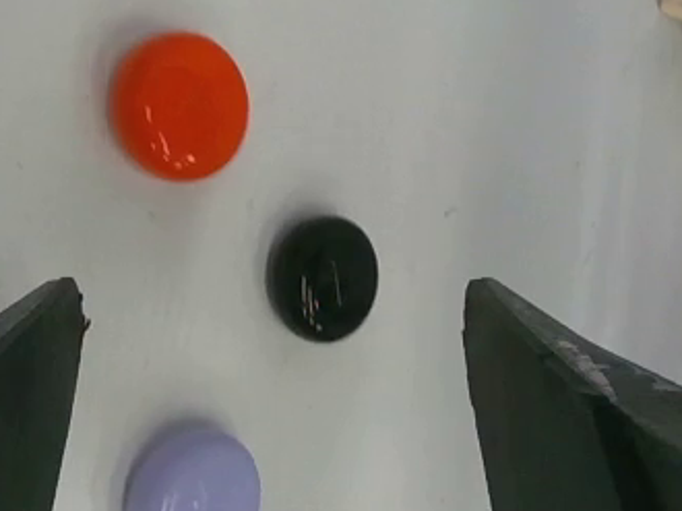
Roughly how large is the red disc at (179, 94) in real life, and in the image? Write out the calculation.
True size ≈ 4.7 cm
Edges: (179, 34), (179, 181)
Size in the image = 181 − 34 = 147 px
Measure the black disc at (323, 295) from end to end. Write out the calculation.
True size ≈ 4.5 cm
Edges: (323, 218), (323, 340)
Size in the image = 340 − 218 = 122 px
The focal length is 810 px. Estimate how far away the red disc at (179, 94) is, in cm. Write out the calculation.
Distance = focal length × true size / size in the image = 810 × 4.7 / 147 = 25.9 cm
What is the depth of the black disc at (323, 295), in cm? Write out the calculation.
Distance = focal length × true size / size in the image = 810 × 4.5 / 122 = 29.9 cm
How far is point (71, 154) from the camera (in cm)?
25.0
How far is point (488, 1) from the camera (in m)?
0.403
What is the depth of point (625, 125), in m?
0.504
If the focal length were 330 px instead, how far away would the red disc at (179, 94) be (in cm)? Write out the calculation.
Distance = focal length × true size / size in the image = 330 × 4.7 / 147 = 10.6 cm
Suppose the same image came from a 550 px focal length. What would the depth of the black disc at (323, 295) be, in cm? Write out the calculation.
Distance = focal length × true size / size in the image = 550 × 4.5 / 122 = 20.3 cm
